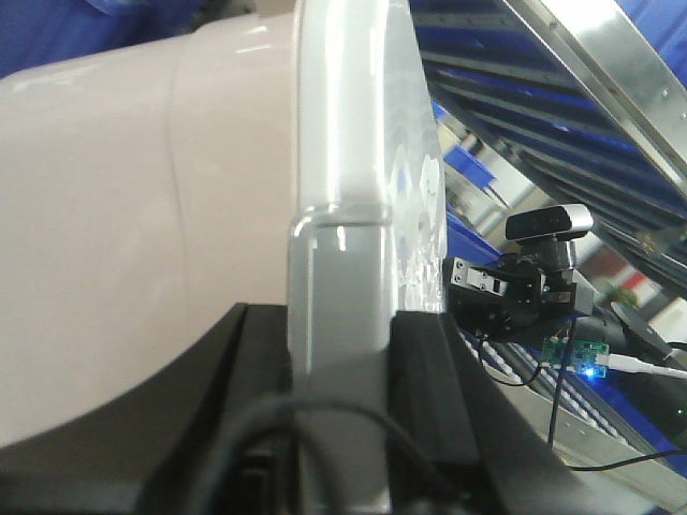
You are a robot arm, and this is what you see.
What distance is there between the spot at pixel 25,210 and the large off-white lidded plastic tub at 130,214 in centimeters? Spell it out. Five centimetres.
The spot at pixel 25,210 closer than 30 centimetres to the lens? Yes.
How far from the camera would you say the large off-white lidded plastic tub at 130,214 is in centimeters? Spell it out. Seventeen centimetres.
closer one? the spot at pixel 485,467 / the spot at pixel 282,121 The spot at pixel 485,467.
